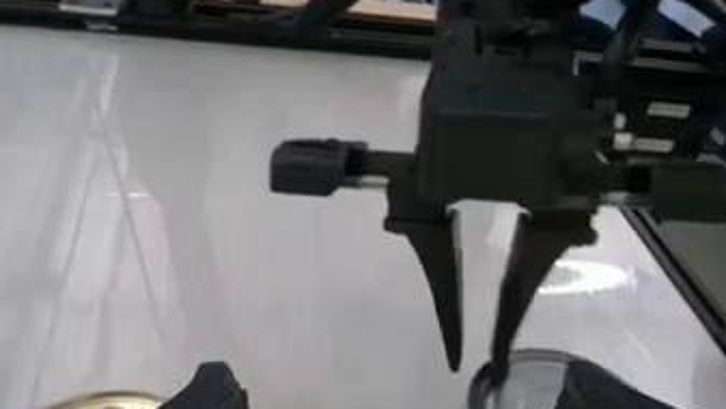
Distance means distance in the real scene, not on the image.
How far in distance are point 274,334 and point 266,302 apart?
0.026 metres

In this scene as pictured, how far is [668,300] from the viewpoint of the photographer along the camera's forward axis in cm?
44.0

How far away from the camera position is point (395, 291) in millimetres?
403

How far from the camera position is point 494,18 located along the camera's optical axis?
263 mm

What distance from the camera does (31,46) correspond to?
610 millimetres

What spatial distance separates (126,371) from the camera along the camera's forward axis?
0.320m

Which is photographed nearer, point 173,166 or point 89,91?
point 173,166

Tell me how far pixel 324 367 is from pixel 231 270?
8.9 centimetres

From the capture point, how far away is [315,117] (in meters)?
0.577

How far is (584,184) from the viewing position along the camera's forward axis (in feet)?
0.763

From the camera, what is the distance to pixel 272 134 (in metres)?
0.541

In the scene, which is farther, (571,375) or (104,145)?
(104,145)

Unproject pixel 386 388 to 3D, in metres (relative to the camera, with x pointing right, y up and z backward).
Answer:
(0.011, -0.091, -0.338)

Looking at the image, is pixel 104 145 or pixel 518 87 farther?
pixel 104 145

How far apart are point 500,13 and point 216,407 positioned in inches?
8.32

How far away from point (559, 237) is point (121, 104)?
1.272 ft

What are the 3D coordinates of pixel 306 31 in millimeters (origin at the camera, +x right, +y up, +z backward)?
(-55, 164, -690)

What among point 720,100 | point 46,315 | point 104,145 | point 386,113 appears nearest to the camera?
point 46,315

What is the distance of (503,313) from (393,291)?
0.113 meters

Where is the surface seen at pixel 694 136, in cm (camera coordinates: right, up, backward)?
(36.2, 7.2, -79.0)

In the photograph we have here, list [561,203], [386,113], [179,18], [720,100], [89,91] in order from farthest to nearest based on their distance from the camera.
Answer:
[720,100] → [179,18] → [386,113] → [89,91] → [561,203]

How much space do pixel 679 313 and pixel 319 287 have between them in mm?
222

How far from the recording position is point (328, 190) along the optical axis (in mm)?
288
